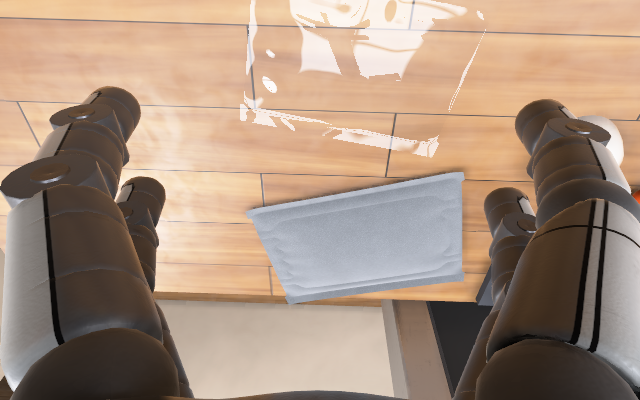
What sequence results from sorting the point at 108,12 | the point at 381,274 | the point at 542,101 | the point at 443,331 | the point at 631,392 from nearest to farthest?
the point at 631,392 < the point at 542,101 < the point at 108,12 < the point at 381,274 < the point at 443,331

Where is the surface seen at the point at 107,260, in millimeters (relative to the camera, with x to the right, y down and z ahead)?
(-34, 10, 56)

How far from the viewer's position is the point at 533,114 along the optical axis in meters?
0.114

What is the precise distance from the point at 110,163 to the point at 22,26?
0.417 m

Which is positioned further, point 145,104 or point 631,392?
point 145,104

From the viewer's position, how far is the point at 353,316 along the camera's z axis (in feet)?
6.005

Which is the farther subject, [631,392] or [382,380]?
[382,380]

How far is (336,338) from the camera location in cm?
172.7

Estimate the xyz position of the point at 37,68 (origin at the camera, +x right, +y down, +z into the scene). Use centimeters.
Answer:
(-31.6, -14.7, 39.1)

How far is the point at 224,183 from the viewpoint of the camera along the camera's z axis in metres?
0.479

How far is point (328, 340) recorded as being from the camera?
5.633 feet

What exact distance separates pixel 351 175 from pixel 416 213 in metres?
0.110

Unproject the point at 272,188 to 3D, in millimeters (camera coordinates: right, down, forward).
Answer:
(-65, -16, 482)

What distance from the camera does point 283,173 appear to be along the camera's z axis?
0.467 m

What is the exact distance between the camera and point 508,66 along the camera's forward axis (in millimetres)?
378

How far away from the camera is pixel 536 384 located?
42 millimetres

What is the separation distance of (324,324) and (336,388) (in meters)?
0.321

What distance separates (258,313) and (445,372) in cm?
139.6

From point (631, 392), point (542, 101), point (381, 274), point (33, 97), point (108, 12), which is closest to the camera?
point (631, 392)

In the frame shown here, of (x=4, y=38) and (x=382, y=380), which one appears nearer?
(x=4, y=38)

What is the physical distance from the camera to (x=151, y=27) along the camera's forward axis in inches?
14.31

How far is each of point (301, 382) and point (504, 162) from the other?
1433 mm

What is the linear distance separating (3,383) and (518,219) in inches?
141.12
